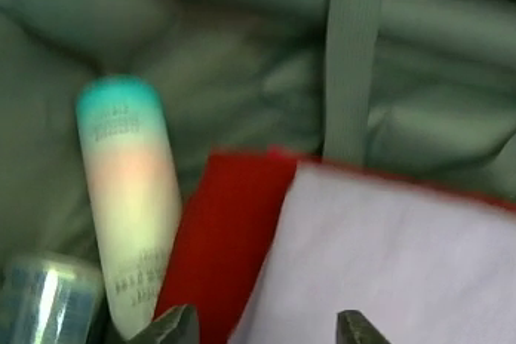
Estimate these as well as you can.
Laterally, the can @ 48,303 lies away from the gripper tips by 10.5 cm left.
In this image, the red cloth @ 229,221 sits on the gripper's left.
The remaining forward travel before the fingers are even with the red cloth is 8.3 cm.
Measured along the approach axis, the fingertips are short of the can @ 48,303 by 7.1 cm.
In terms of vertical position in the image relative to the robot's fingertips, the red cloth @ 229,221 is further up.
